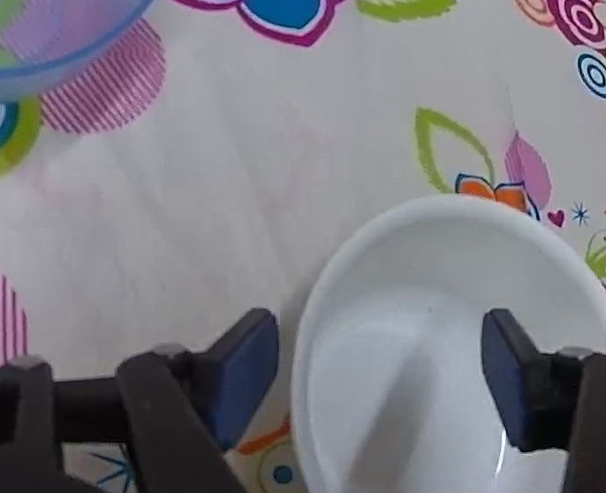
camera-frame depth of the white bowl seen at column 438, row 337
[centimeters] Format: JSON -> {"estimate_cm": 19.8}
